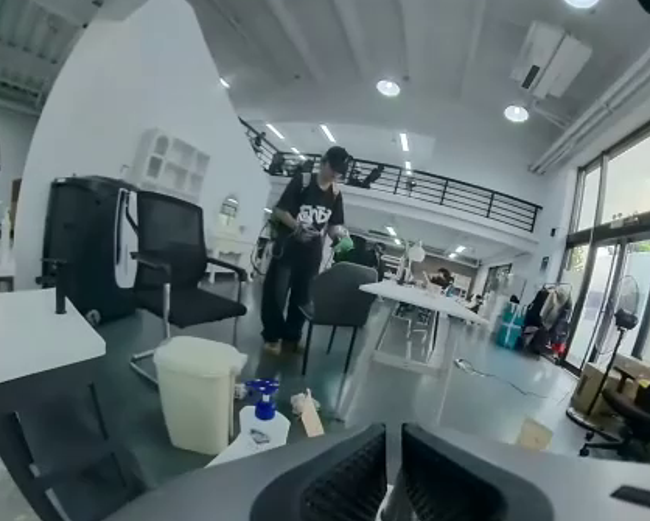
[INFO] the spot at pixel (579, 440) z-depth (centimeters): 71.1
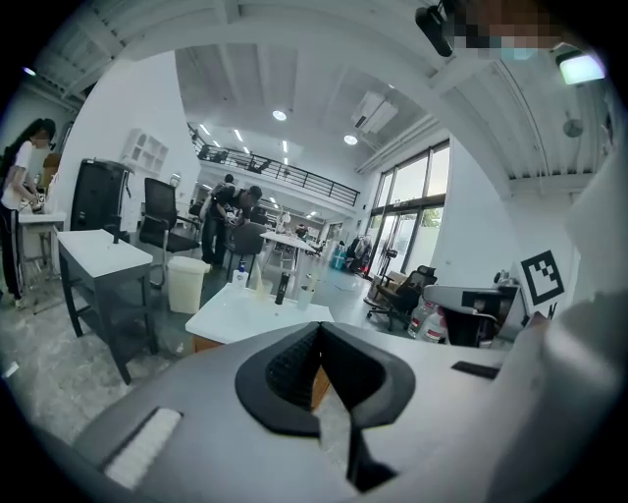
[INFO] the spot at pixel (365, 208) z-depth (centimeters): 559.5
